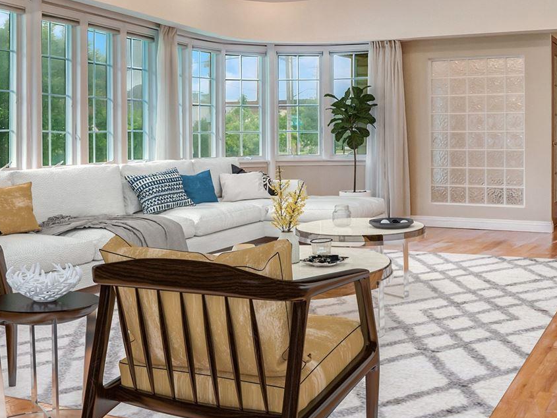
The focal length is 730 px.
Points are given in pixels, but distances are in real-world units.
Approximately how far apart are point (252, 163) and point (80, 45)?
3.18m

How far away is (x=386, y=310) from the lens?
4.70m

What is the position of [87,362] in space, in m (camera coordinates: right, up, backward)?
(-0.70, -0.55, -2.68)

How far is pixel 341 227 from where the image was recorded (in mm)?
5278

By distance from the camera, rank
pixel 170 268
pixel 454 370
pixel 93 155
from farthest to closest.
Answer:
pixel 93 155
pixel 454 370
pixel 170 268

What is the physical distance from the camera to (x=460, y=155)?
888 centimetres

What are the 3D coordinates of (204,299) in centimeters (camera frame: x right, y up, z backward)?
(-21, -25, -207)

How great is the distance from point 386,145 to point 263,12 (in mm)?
2181

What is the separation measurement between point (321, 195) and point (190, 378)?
722cm

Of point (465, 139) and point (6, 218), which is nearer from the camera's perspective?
point (6, 218)

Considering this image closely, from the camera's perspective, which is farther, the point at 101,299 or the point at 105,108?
the point at 105,108

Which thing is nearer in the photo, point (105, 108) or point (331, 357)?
point (331, 357)

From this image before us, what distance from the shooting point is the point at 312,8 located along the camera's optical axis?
28.9 feet

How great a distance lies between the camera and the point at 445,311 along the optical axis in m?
4.69

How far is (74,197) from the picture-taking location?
5595 millimetres

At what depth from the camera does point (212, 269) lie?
79.4 inches

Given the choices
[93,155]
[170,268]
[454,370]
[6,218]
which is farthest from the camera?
[93,155]

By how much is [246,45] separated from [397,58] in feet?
5.99

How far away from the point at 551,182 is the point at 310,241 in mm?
4342

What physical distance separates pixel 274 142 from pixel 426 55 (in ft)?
6.97

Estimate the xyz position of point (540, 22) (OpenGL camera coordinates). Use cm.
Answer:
(274, 197, -777)

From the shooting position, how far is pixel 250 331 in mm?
2103

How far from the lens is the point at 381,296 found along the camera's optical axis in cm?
426
